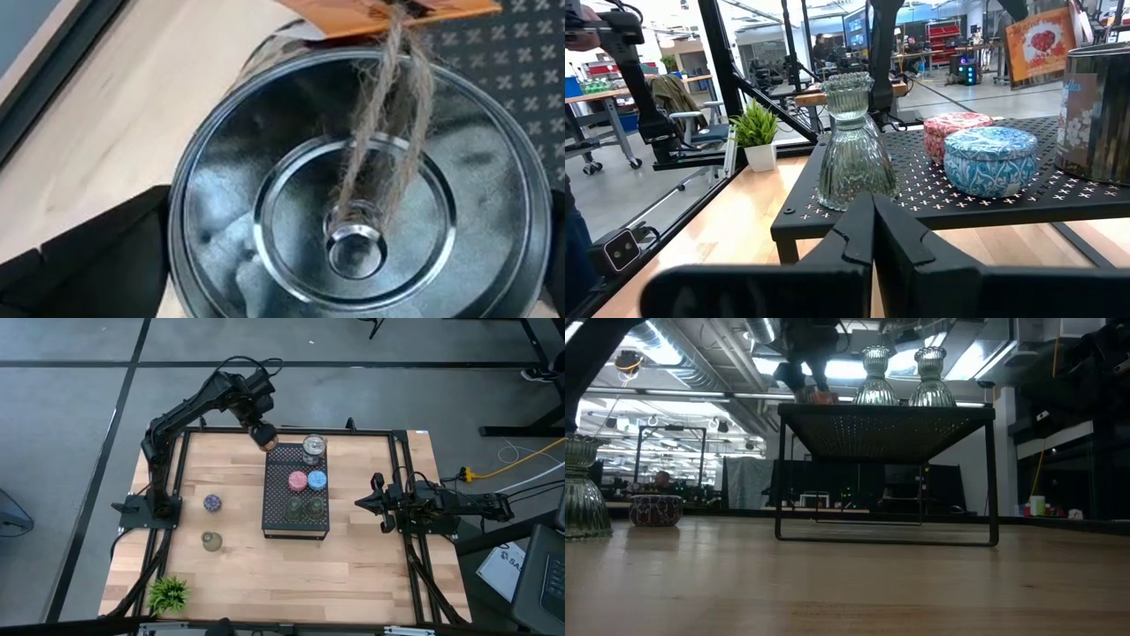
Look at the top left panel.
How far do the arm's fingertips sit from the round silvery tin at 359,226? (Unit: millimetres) approx. 16 mm
